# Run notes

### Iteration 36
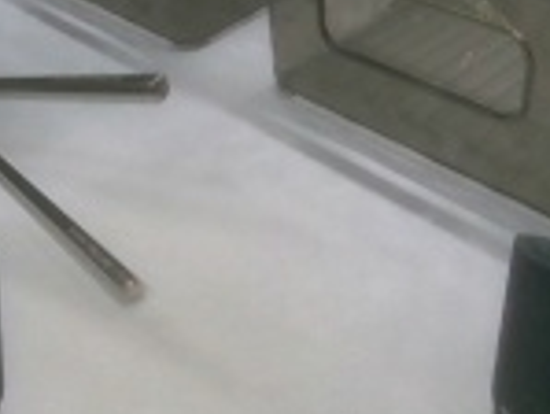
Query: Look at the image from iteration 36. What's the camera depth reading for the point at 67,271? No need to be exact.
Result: Approximately 265 mm
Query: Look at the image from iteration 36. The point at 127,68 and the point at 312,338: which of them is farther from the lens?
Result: The point at 127,68

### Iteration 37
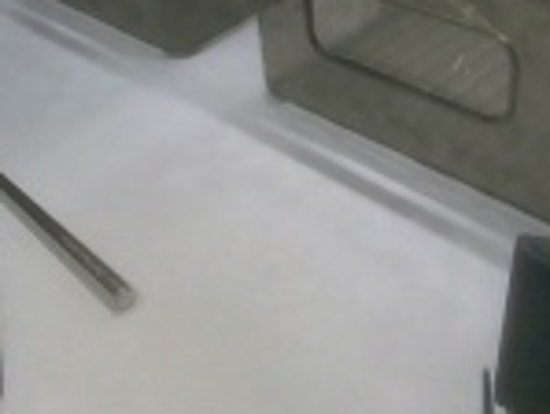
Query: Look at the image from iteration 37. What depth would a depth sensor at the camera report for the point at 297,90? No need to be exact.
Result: Approximately 327 mm
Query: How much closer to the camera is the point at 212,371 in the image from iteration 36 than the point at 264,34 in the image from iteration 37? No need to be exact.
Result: 93 mm

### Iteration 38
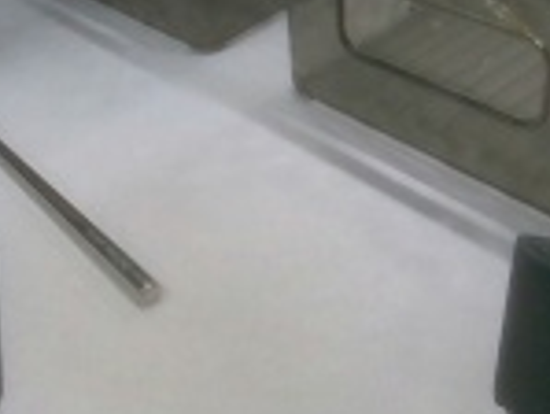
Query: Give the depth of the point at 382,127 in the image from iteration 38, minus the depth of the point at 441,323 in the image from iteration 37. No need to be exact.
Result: 70 mm

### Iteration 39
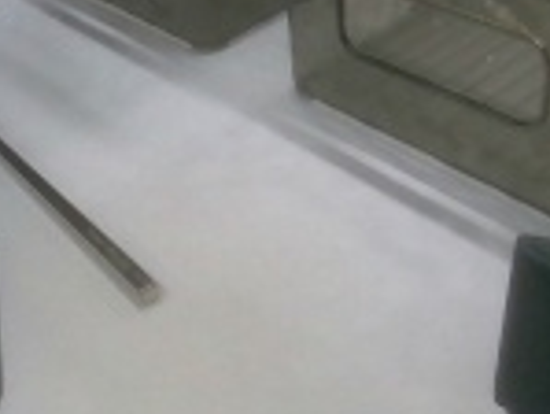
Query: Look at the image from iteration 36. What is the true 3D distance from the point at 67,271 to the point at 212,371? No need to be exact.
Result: Approximately 67 mm
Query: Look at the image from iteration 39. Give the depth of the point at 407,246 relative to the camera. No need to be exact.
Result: Approximately 269 mm
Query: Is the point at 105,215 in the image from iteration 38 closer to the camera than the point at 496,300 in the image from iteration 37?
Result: No
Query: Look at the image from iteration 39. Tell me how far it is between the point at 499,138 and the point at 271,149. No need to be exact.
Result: Approximately 86 mm
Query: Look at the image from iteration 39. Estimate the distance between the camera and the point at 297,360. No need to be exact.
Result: Approximately 235 mm
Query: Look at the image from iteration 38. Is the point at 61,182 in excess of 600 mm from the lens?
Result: No
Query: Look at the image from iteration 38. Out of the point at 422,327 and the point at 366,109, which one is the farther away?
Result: The point at 366,109
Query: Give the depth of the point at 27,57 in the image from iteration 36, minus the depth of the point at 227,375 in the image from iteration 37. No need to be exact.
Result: 150 mm
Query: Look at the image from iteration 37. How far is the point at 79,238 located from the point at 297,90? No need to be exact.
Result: Approximately 107 mm
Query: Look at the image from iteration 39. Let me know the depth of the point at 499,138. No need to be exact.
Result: Approximately 270 mm
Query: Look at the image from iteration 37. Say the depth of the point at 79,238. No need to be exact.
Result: Approximately 282 mm
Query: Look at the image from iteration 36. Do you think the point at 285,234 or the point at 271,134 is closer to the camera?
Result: The point at 285,234
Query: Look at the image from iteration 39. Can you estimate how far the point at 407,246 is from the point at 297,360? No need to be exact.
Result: Approximately 59 mm
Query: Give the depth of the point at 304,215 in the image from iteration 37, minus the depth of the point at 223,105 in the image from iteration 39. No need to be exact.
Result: -58 mm
